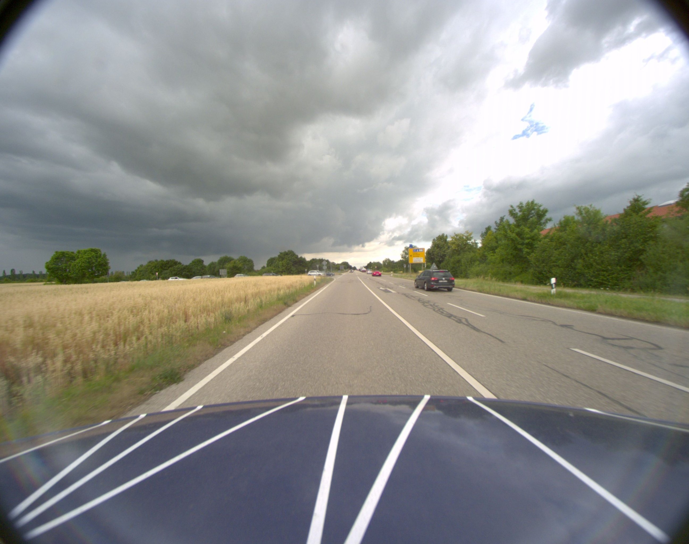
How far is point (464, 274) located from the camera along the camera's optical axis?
33.9 m

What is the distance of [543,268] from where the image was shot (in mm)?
19564

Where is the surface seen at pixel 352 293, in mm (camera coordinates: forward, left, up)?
(16668, -460, -1276)

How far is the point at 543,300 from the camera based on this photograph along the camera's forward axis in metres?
10.3

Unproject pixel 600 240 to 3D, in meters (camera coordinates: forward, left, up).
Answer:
(16.03, -16.87, 2.29)

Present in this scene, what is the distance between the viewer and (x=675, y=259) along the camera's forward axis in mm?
12102

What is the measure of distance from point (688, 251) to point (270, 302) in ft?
66.1

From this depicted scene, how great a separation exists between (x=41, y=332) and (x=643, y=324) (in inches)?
534

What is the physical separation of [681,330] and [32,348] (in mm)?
13190

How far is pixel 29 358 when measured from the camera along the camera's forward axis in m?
3.72

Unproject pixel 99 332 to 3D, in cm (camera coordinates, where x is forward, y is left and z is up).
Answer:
(432, 440, -103)

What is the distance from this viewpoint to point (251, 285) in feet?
42.4

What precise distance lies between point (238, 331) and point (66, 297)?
7.81 meters

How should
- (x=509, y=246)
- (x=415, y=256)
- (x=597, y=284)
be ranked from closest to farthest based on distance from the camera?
1. (x=597, y=284)
2. (x=509, y=246)
3. (x=415, y=256)

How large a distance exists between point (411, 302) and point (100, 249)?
68655mm

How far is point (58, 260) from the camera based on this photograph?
50.2 meters

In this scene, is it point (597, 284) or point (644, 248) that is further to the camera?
point (597, 284)

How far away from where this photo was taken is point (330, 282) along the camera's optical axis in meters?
29.1

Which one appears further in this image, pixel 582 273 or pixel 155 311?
pixel 582 273

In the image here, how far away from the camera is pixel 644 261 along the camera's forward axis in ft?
43.6

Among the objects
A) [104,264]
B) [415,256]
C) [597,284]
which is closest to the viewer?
[597,284]

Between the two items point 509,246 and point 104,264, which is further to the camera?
point 104,264

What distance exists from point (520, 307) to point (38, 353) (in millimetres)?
13941
